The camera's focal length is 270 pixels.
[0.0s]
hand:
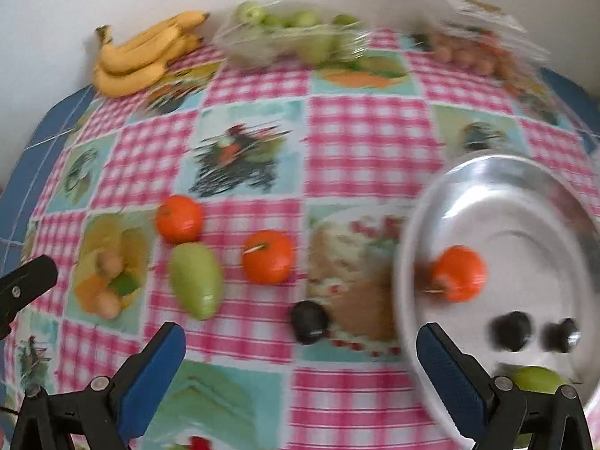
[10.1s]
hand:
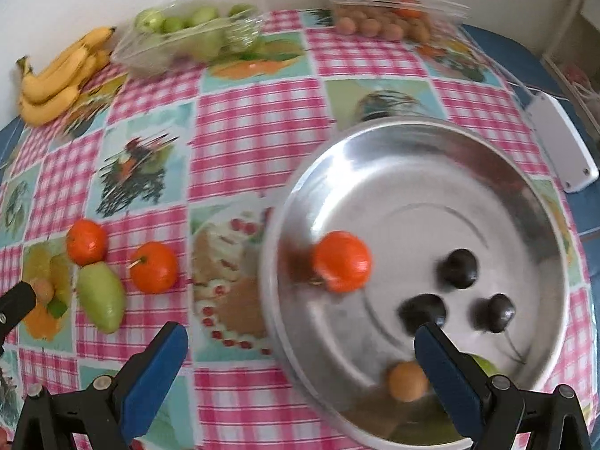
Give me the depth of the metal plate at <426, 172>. about 0.194 m
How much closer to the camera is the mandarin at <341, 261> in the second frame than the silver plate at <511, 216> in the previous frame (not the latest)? 0.030 m
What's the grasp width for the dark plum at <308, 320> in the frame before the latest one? about 0.023 m
